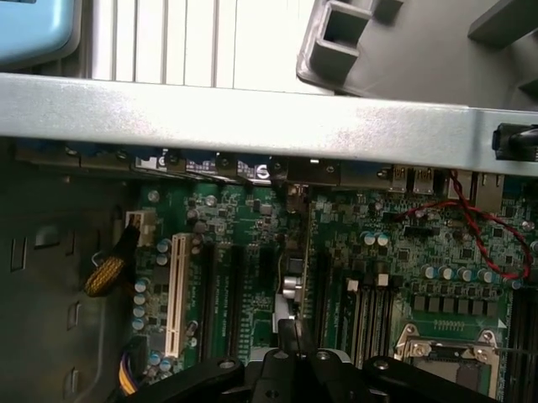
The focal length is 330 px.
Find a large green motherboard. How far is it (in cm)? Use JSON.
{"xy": [406, 289], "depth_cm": 23.8}
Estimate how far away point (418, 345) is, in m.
0.234
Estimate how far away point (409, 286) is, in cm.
23.8
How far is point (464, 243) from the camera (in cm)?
23.6
